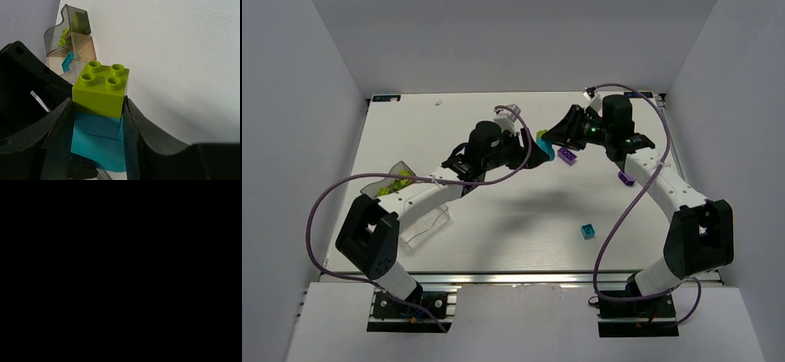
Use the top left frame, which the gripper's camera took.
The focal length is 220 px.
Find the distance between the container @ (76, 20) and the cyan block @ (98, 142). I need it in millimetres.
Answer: 464
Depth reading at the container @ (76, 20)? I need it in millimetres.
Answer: 554
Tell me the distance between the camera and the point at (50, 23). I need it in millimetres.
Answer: 771
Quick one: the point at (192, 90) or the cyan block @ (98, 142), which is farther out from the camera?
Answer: point at (192, 90)
